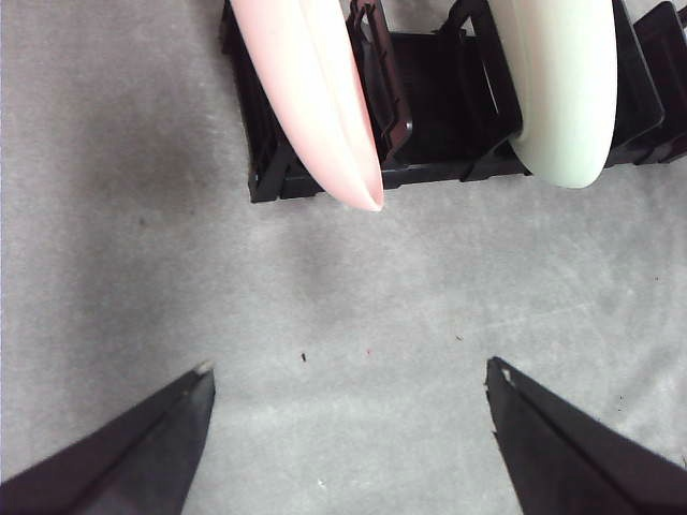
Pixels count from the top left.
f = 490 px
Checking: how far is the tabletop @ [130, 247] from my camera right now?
27.8 cm
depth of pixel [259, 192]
29.6 cm
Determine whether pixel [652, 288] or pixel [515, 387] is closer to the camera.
pixel [515, 387]
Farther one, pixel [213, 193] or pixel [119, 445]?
pixel [213, 193]
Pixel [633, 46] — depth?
35.5 cm
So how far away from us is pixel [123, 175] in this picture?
28.6 cm
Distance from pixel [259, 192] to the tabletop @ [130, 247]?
7.9 cm
